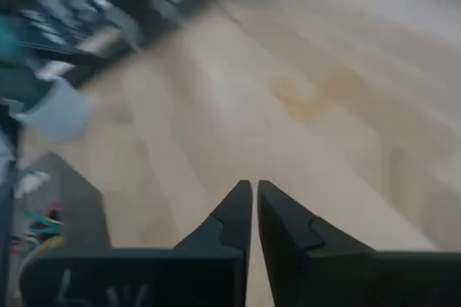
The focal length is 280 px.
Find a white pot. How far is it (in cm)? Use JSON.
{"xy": [60, 116], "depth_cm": 45.4}
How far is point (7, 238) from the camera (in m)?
0.38
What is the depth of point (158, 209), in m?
0.33
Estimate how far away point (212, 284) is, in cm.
3.4
